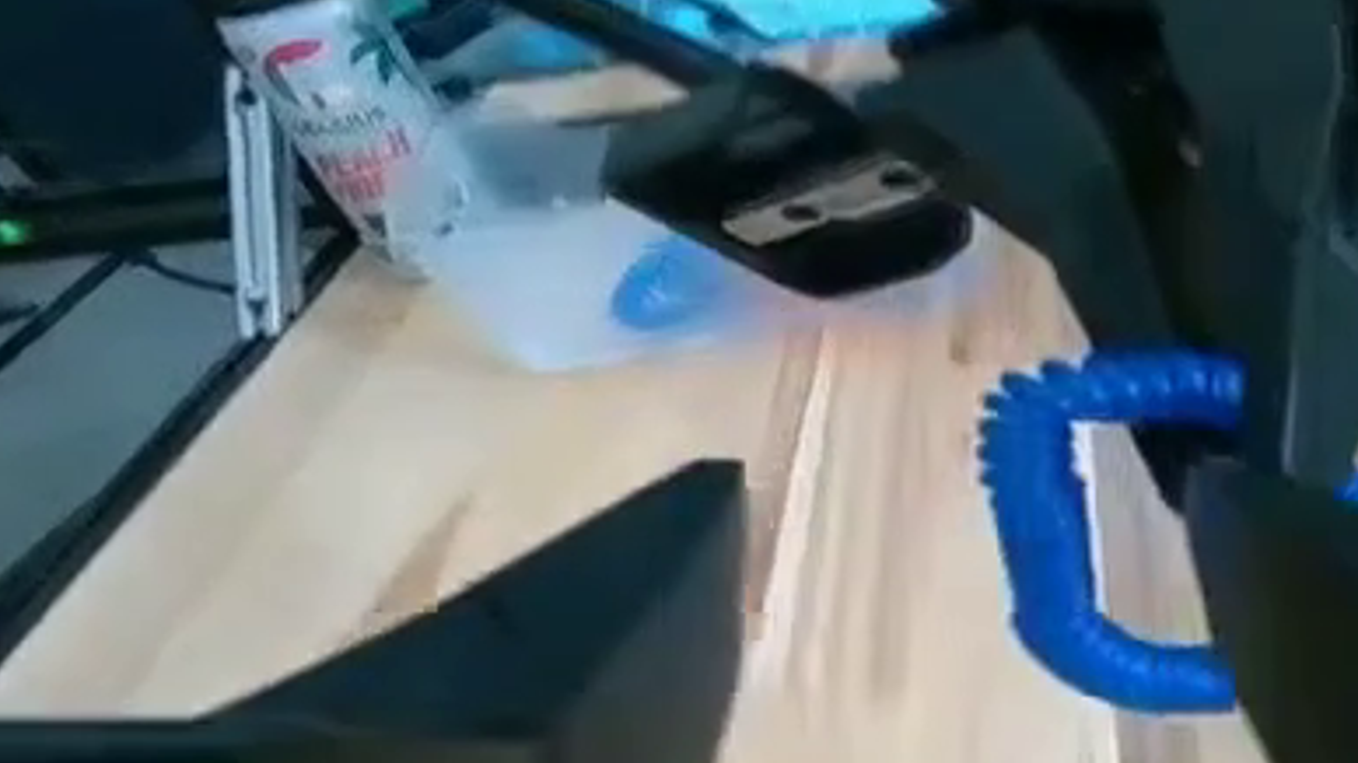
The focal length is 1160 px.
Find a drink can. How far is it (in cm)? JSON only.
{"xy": [313, 40], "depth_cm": 49.7}
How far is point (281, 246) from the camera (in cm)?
55.2
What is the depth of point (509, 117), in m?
0.54
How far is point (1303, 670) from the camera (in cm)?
8.0
